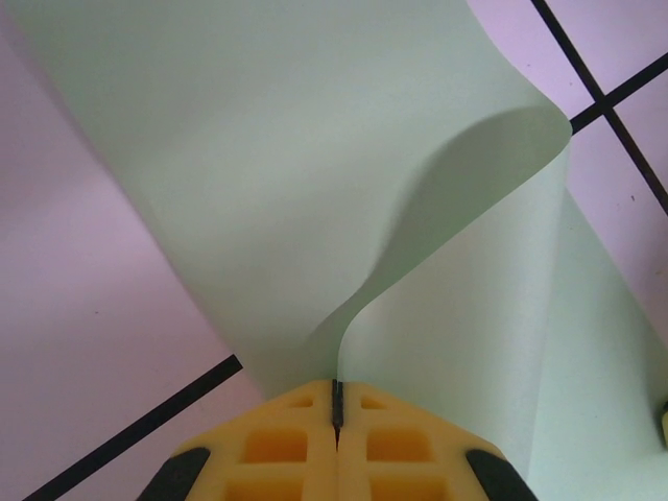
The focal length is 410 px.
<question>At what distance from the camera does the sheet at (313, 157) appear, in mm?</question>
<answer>Maybe 100 mm.</answer>
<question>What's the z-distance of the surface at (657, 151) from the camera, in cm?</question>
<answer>Somewhere near 11.6 cm.</answer>
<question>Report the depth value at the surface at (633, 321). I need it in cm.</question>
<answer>11.1 cm from the camera.</answer>
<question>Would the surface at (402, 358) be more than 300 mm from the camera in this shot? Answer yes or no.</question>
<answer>No</answer>
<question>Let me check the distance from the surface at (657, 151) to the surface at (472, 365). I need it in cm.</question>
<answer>It's about 8.2 cm.</answer>
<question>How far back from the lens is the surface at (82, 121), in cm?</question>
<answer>9.2 cm.</answer>
